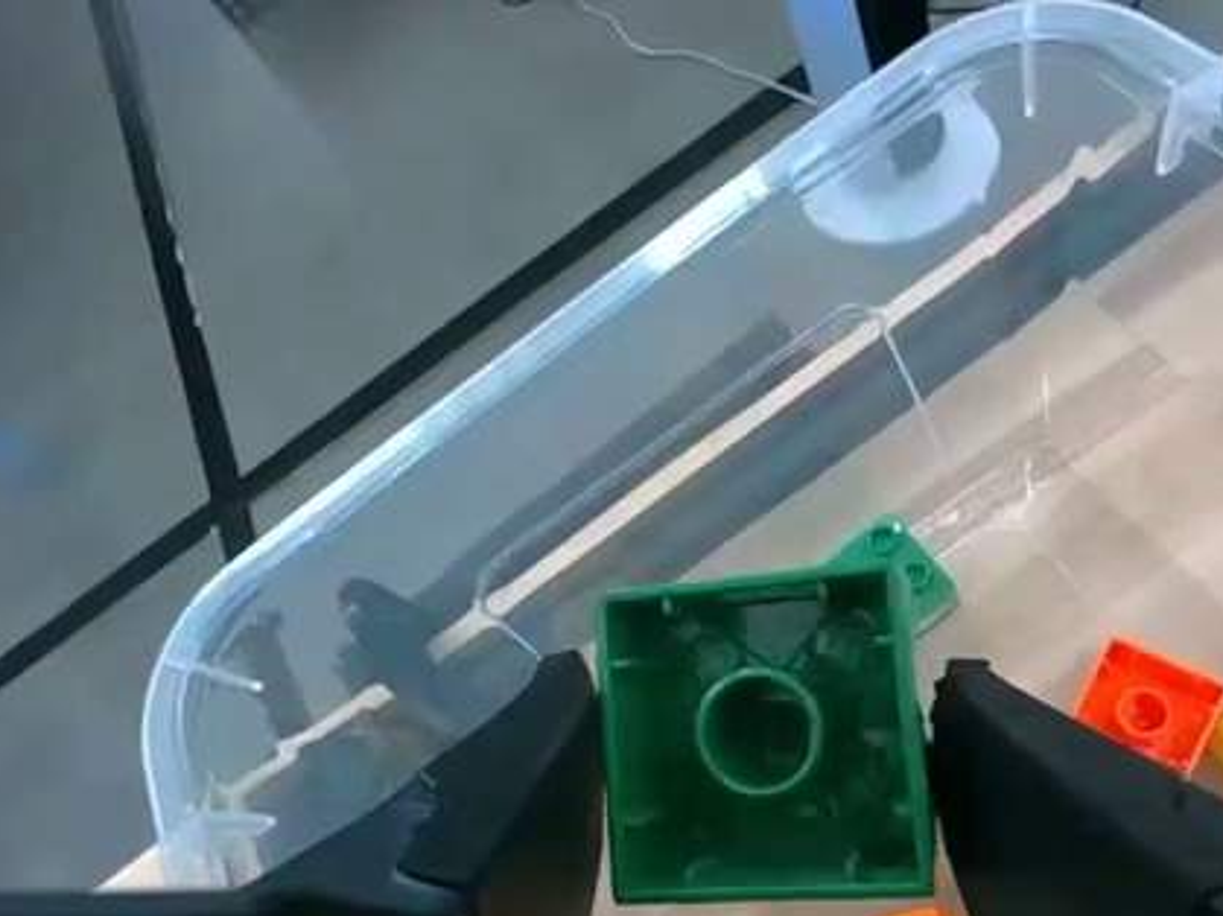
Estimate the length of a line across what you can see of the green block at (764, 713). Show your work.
True size ≈ 3.2 cm
Edges: (757, 576), (774, 897)
Apparent size = √((774 − 757)² + (897 − 576)²) = 321 px
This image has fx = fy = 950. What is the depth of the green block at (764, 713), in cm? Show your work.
Depth = focal length × true size ÷ apparent size = 950 × 3.2 ÷ 321 = 9.5 cm
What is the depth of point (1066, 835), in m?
0.074
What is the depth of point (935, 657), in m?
0.299
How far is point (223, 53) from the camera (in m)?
2.327
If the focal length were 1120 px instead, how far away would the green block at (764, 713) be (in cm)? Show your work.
Depth = focal length × true size ÷ apparent size = 1120 × 3.2 ÷ 321 = 11.2 cm
